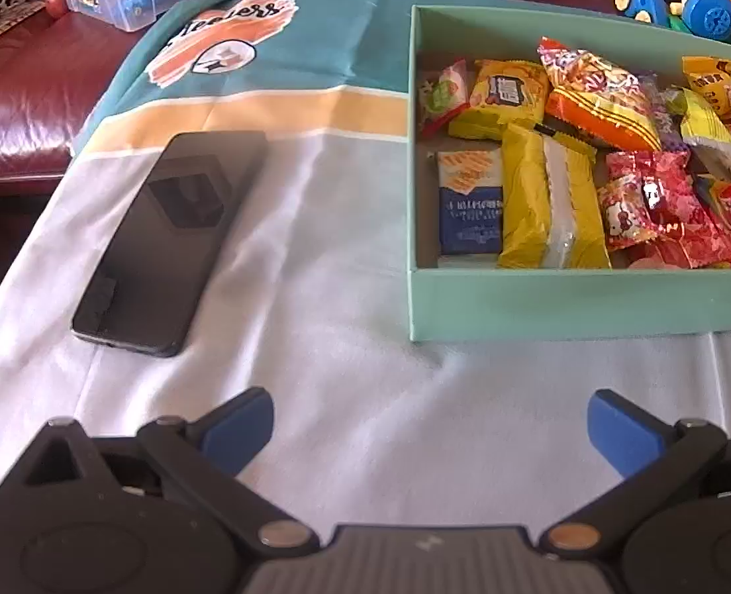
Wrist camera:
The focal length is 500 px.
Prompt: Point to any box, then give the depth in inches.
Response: (653,304), 7.6 in

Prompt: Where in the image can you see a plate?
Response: no plate in this image

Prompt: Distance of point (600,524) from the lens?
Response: 2.4 in

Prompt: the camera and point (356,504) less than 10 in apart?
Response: yep

